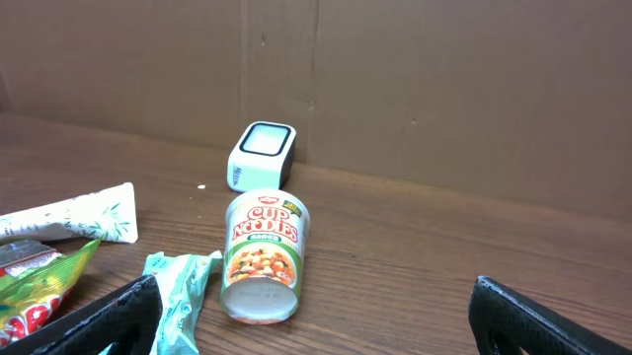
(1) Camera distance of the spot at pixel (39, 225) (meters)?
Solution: 0.345 m or so.
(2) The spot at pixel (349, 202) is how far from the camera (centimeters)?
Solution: 53.3 cm or so.
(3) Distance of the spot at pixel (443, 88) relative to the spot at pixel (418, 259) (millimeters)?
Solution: 309 mm or so.
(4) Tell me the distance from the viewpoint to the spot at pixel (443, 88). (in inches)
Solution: 21.7 in, roughly.
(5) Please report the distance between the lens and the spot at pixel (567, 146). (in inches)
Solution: 21.2 in from the camera.
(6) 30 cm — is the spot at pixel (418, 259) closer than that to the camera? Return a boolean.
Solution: False
